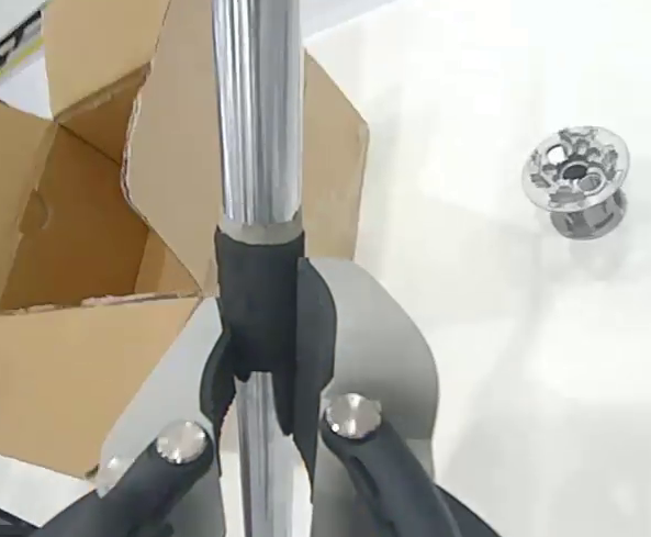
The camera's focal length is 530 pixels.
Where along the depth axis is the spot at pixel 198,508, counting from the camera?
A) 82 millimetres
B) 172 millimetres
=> A) 82 millimetres
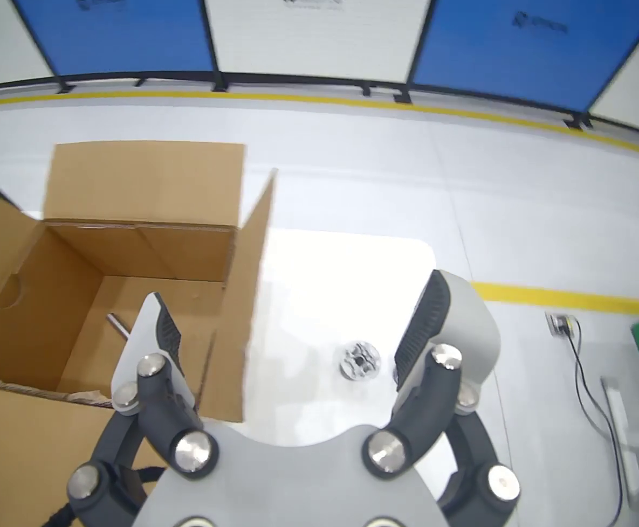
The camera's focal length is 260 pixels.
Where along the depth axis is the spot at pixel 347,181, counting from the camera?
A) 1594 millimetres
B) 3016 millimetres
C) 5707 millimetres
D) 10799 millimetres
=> A) 1594 millimetres
